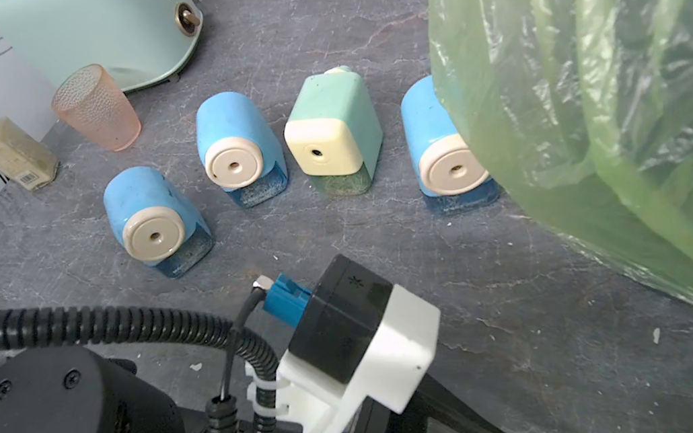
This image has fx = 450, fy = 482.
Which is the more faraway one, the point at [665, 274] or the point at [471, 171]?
point at [471, 171]
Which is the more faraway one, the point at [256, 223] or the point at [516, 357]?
point at [256, 223]
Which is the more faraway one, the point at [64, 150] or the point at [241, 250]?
point at [64, 150]
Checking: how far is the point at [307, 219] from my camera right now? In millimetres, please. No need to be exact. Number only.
403
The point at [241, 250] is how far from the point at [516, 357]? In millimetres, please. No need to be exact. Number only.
245
